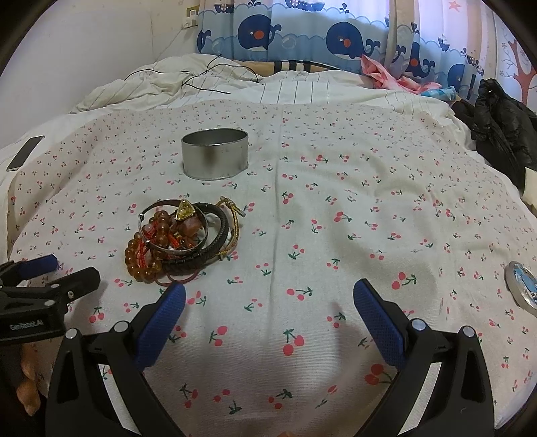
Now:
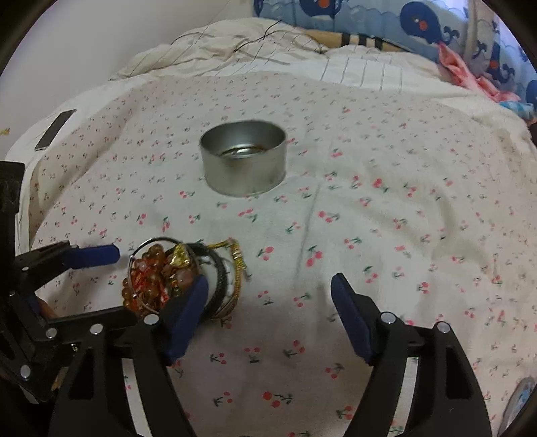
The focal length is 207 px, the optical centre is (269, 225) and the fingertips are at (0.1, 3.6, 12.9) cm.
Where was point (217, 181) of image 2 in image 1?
[197, 171]
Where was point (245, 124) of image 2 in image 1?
[213, 131]
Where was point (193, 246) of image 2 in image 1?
[193, 204]
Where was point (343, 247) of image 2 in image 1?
[306, 189]
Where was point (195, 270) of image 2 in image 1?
[201, 217]
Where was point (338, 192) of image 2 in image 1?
[292, 163]
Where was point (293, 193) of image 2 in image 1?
[259, 169]
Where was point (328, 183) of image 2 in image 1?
[283, 160]
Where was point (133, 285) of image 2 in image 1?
[147, 235]
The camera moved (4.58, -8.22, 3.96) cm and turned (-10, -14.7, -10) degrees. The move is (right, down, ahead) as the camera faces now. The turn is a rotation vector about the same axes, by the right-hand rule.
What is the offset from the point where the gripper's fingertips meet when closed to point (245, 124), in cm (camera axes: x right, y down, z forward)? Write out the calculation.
In image 1: (213, 131)
Lens distortion: too large to triangulate
Depth: about 24.7 cm
Right of the camera: about -3.1 cm
Down from the camera: about -13.3 cm
Offset = (right, down, depth) - fingertips = (-3.1, -13.3, 24.7) - (0.1, 3.6, 12.9) = (-3.2, -16.9, 11.8) cm
If I closed now, would that point be between the fingertips? no
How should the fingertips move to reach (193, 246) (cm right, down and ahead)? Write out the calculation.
In image 1: (193, 204)
Lens distortion: small
Without the rotation = (193, 204) rotated by (10, 14.7, 10) degrees = (255, 160)
Parallax in y = 160 - 246 = -86 px
Pixels from centre = 160 - 225 = -65 px
Depth = (focal length * move down - pixels from centre * move ahead) / parallax = (207 * (-8.22) - (-65) * 3.96) / (-86) = (-1701.54 - (-257.4)) / (-86) = -1444.14 / (-86) = 16.8 cm
Right of the camera: about -6.5 cm
Down from the camera: about 1.8 cm
Offset = (right, down, depth) - fingertips = (-6.5, 1.8, 16.8) - (0.1, 3.6, 12.9) = (-6.6, -1.8, 3.9) cm
If I closed now, would that point be between the fingertips? no
